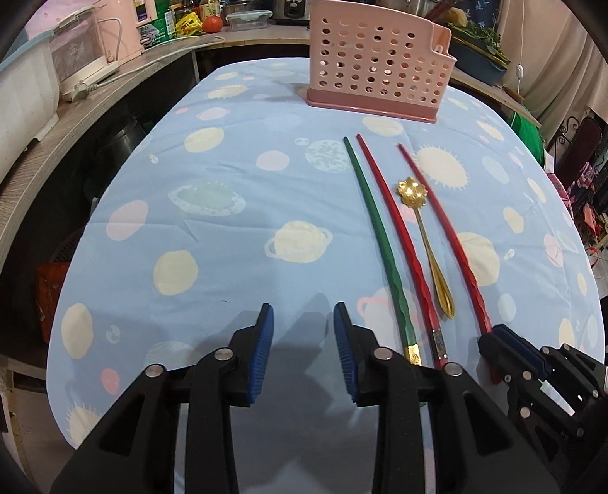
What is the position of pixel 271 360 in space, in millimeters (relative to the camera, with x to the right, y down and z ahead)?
(-18, 64, 121)

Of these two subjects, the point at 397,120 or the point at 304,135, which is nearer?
the point at 304,135

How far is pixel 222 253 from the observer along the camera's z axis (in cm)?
15.4

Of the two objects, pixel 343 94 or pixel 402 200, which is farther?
pixel 343 94

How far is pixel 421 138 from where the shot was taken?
236mm

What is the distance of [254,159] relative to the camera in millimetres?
204

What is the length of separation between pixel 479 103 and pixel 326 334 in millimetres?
629

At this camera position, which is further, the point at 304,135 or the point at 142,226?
the point at 304,135

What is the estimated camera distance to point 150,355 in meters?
0.116

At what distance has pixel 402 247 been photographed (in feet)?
0.528

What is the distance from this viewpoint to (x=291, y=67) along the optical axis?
359 mm

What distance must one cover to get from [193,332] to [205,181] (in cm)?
12.6

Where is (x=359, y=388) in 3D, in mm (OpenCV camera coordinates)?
(18, 46, 66)

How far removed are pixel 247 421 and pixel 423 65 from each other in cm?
36.7

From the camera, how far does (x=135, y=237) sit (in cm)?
15.8

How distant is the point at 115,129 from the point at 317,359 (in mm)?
578

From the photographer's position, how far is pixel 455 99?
348mm
